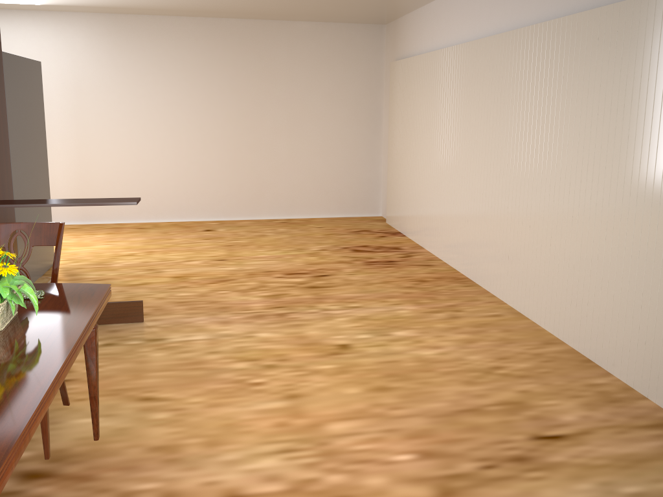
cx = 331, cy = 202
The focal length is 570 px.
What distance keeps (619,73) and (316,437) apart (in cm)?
234

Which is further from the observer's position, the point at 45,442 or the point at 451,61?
the point at 451,61

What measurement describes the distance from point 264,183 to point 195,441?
197 inches

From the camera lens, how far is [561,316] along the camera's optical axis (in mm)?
3511

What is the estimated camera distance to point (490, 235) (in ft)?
14.5

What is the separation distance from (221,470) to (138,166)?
208 inches

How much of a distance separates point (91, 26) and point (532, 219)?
5374 millimetres

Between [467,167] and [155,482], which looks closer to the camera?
[155,482]

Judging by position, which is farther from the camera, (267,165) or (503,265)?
(267,165)

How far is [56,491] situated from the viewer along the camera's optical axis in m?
2.09

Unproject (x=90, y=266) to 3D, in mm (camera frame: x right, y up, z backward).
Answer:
(-2125, -560, -5042)

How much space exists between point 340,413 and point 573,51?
7.90 feet

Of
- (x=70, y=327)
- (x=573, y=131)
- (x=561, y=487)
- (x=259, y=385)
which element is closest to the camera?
(x=70, y=327)

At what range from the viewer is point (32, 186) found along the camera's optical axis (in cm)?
454

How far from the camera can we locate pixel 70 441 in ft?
7.87

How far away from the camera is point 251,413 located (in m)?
2.64

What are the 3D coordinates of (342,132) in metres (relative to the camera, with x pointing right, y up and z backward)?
(0.14, 0.89, -7.34)

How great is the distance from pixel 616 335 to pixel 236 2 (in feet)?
15.2

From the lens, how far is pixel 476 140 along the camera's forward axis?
4.60 meters

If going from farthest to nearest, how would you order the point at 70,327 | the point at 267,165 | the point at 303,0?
the point at 267,165 > the point at 303,0 > the point at 70,327

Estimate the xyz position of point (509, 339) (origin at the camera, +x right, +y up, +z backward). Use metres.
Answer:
(1.10, -0.84, -3.52)

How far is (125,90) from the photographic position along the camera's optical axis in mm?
6747

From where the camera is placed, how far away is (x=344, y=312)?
3966 millimetres
